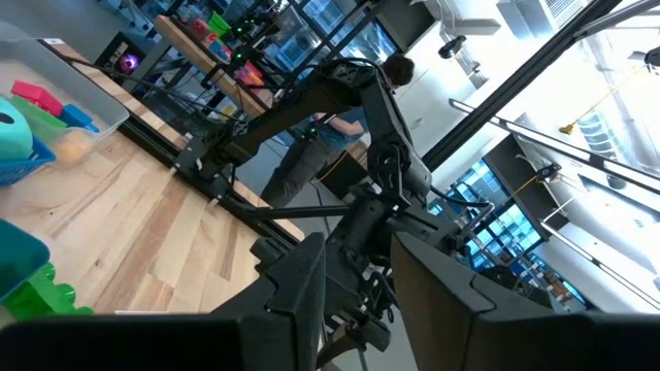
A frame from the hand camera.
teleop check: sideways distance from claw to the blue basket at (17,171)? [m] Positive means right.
-0.36

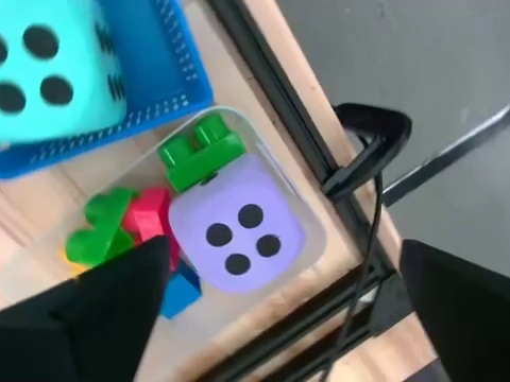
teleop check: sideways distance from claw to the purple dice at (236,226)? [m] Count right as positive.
-0.02

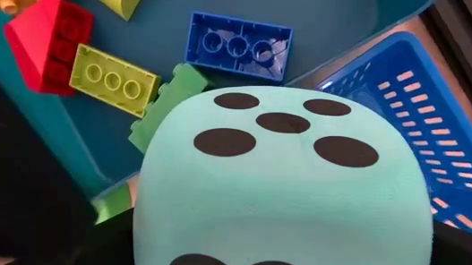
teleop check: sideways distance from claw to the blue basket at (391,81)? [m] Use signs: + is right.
0.07

